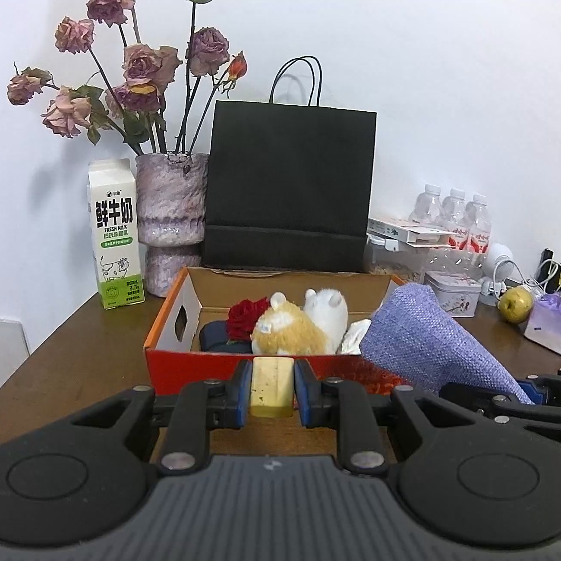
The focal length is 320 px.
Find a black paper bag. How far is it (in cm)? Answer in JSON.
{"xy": [291, 185], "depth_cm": 47.5}
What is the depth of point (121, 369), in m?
0.34
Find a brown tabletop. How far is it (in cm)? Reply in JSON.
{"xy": [72, 358], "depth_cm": 34.2}
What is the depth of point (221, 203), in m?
0.48
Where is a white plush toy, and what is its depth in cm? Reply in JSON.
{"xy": [329, 312], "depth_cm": 34.1}
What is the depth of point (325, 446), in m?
0.26
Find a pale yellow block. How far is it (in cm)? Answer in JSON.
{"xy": [271, 384], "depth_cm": 13.4}
